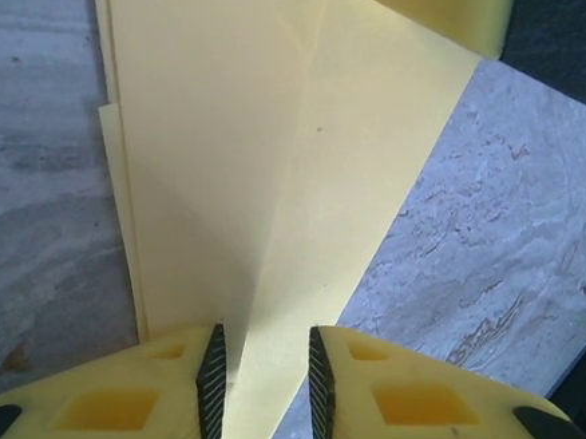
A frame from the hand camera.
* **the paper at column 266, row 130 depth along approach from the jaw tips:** 0.7 inches.
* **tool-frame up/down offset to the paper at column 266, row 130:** Up: 1.4 inches.
